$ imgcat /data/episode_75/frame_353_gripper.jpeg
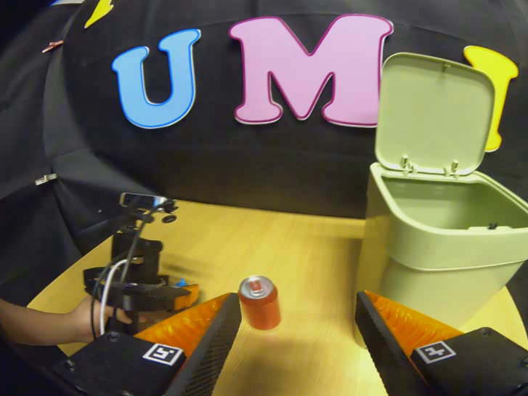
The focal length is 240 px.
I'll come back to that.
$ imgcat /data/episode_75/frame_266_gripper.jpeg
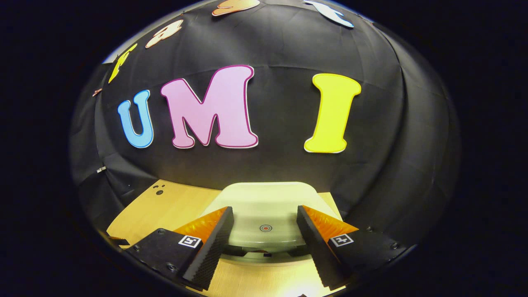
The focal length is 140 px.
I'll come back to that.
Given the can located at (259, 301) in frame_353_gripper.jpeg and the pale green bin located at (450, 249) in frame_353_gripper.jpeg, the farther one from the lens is the can.
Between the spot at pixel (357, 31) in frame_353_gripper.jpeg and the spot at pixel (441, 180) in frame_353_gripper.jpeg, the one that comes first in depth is the spot at pixel (441, 180) in frame_353_gripper.jpeg.
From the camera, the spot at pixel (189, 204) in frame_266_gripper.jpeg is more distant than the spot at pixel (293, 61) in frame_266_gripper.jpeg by 27.8 centimeters.
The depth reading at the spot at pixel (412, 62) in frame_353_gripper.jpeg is 21.4 centimeters.
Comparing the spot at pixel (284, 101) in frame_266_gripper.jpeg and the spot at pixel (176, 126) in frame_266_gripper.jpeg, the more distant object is the spot at pixel (176, 126) in frame_266_gripper.jpeg.
